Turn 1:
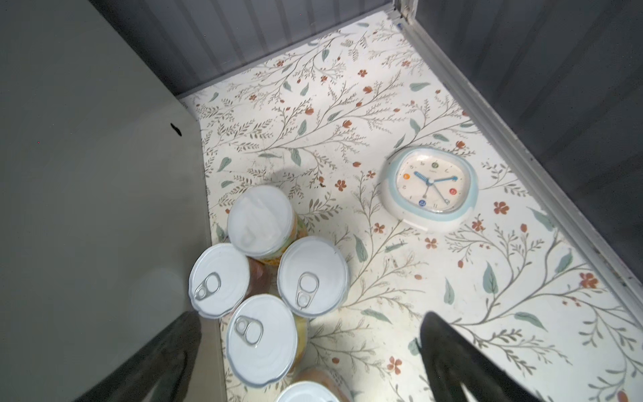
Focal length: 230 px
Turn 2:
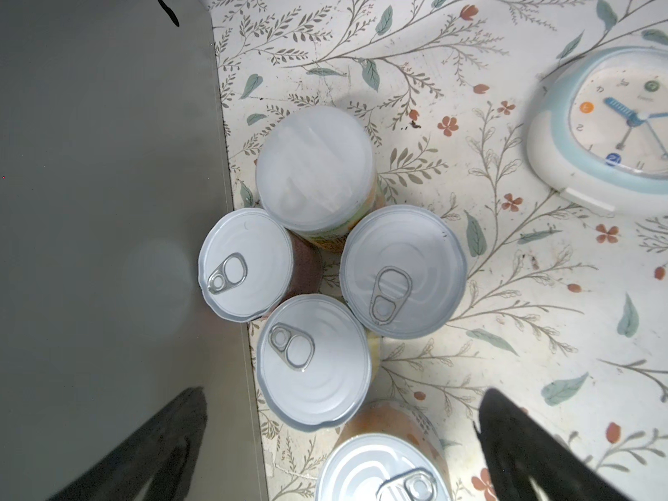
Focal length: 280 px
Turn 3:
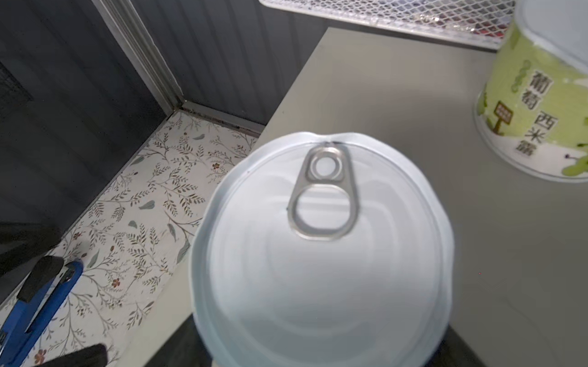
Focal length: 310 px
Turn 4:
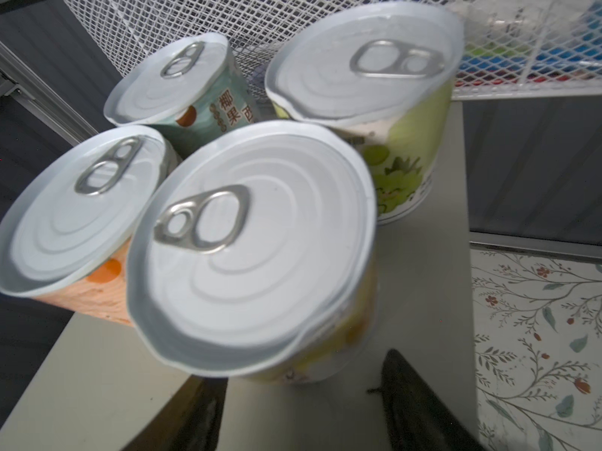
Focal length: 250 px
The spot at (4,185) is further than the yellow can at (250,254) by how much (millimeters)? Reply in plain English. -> The spot at (4,185) is farther from the camera than the yellow can at (250,254) by 421 mm.
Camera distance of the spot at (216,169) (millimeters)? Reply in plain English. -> From where the picture was taken, the spot at (216,169) is about 90 mm away.
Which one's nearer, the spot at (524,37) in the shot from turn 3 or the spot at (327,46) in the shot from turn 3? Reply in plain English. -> Comparing the spot at (524,37) in the shot from turn 3 and the spot at (327,46) in the shot from turn 3, the smaller distance from the camera belongs to the spot at (524,37) in the shot from turn 3.
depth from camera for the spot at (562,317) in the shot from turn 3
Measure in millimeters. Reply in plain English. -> From where the picture was taken, the spot at (562,317) in the shot from turn 3 is about 122 mm away.
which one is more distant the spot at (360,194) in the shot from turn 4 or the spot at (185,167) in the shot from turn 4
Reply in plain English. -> Between the spot at (360,194) in the shot from turn 4 and the spot at (185,167) in the shot from turn 4, the one lying at greater depth is the spot at (185,167) in the shot from turn 4.
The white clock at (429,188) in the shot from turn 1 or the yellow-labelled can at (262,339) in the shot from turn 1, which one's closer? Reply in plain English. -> Comparing the yellow-labelled can at (262,339) in the shot from turn 1 and the white clock at (429,188) in the shot from turn 1, the smaller distance from the camera belongs to the yellow-labelled can.
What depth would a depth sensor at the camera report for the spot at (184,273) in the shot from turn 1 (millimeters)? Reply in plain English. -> The spot at (184,273) in the shot from turn 1 is at a depth of 267 mm.
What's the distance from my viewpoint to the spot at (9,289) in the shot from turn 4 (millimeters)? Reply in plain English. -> Along the camera's viewing axis, the spot at (9,289) in the shot from turn 4 is 84 mm out.
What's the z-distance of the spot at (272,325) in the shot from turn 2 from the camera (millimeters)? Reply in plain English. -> Seen from the camera, the spot at (272,325) in the shot from turn 2 lies at a depth of 185 mm.
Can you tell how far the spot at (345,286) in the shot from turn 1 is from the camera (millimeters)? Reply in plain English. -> The photo places the spot at (345,286) in the shot from turn 1 at a depth of 225 mm.
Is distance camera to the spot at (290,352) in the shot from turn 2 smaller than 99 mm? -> No
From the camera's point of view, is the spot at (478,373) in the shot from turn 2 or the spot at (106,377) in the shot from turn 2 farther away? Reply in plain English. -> When the spot at (106,377) in the shot from turn 2 and the spot at (478,373) in the shot from turn 2 are compared by camera distance, the farther is the spot at (478,373) in the shot from turn 2.
